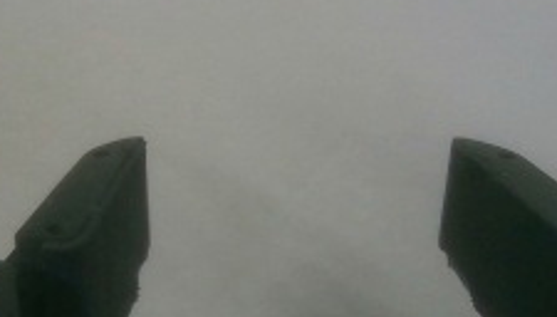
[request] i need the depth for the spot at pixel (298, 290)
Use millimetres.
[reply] 142 millimetres
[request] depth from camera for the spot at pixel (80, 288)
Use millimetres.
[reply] 67 millimetres
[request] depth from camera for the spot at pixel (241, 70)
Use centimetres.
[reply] 18.8 centimetres
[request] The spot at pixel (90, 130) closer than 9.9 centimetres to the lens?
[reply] nope
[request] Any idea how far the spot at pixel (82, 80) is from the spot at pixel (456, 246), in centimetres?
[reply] 14.3 centimetres
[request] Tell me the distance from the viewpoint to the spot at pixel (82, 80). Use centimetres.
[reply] 18.7 centimetres
